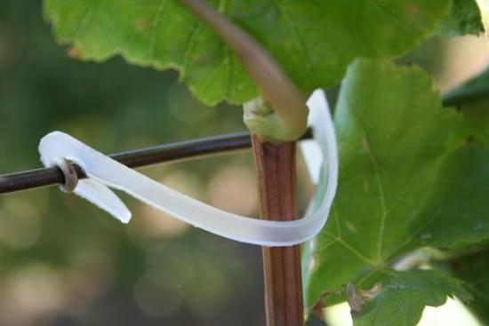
* **depth reading for the white plastic clip:** 26 cm
* **foreground pick, point x=307, y=24 vs point x=362, y=257:** point x=307, y=24
* **point x=324, y=6 observed depth:** 27 cm
